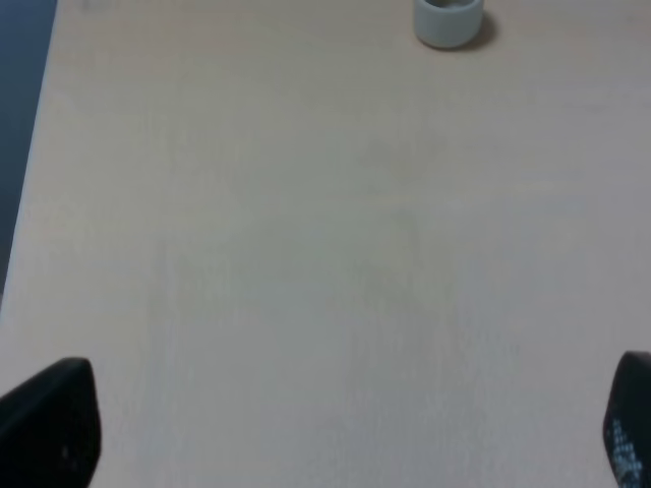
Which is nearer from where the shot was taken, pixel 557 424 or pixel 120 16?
pixel 557 424

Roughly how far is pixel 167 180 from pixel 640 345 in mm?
341

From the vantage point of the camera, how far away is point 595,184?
0.435 meters

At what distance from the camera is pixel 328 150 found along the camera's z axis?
0.481m

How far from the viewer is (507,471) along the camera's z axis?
326mm

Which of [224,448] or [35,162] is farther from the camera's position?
[35,162]

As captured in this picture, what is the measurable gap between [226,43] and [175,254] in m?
0.233

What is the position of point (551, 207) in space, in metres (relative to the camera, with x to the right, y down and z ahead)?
(0.156, -0.021, 0.426)

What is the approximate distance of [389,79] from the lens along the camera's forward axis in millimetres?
523

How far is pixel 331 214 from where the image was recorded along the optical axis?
0.444 m

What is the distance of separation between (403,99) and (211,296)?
228 mm

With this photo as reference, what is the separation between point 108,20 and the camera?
609 mm

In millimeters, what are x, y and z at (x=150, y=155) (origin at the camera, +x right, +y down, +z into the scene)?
(-139, -67, 495)

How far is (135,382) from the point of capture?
0.377m

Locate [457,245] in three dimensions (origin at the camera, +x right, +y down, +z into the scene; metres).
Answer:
(0.089, 0.004, 0.416)

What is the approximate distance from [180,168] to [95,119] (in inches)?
4.06

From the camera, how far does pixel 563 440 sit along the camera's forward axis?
33.2 centimetres

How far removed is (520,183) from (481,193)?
29 mm

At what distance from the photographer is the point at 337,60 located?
0.543 meters

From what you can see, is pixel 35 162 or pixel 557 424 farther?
pixel 35 162

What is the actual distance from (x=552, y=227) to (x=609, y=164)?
0.239ft
